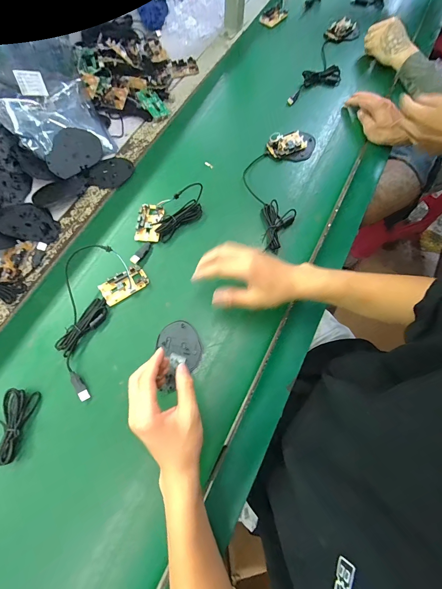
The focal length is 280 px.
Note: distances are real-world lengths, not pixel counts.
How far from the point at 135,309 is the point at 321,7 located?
110.3cm

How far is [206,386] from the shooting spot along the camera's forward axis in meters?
0.44

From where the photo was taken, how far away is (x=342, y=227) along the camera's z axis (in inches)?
20.90

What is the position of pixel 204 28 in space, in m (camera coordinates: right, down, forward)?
(-0.046, -0.744, 0.781)

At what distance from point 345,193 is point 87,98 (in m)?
0.60

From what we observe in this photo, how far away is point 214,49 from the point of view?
754 mm

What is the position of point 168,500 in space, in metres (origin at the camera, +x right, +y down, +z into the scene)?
(-0.060, 0.237, 0.322)

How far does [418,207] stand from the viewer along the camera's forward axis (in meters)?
1.53

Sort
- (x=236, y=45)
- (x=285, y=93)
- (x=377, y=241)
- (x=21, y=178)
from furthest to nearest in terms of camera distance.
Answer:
(x=377, y=241)
(x=236, y=45)
(x=285, y=93)
(x=21, y=178)

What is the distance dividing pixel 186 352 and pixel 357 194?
17.63 inches

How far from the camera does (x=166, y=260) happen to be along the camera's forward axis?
51.1 centimetres

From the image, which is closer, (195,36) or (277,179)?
(277,179)

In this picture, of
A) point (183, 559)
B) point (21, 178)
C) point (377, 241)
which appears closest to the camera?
point (183, 559)

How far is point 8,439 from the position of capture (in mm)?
391

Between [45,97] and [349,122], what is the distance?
0.69 m

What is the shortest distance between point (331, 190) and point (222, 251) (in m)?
0.33

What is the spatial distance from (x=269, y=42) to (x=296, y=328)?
2.744 ft

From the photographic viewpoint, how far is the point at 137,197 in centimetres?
56.4

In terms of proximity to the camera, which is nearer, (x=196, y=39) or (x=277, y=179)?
(x=277, y=179)

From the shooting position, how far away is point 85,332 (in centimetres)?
45.6

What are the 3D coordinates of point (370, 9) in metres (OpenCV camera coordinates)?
(0.489, -0.931, 0.912)

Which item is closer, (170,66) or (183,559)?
(183,559)

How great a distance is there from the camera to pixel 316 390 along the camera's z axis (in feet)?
1.50
